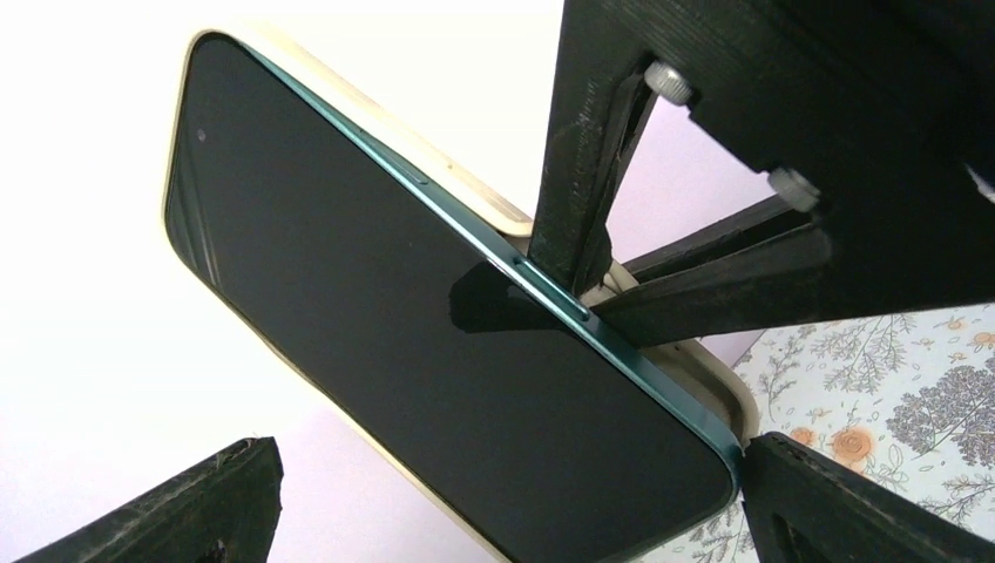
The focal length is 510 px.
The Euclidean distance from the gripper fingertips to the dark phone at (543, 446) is 2 centimeters.
